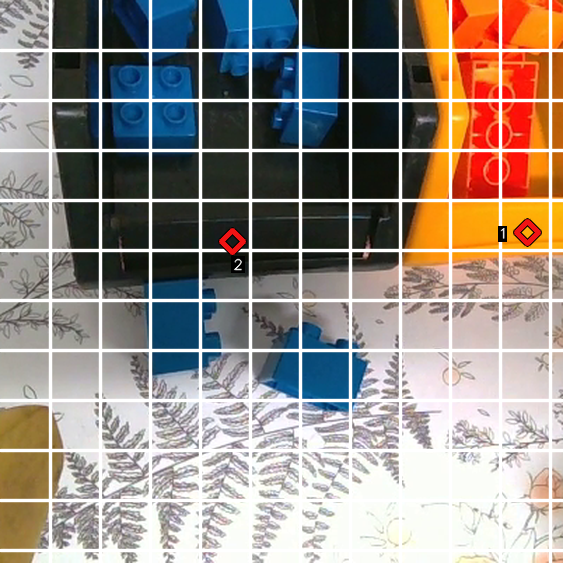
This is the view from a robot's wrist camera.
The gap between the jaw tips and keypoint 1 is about 17 cm.
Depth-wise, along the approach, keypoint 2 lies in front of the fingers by 10 cm.
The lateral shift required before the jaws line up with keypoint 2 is 3 cm to the left.
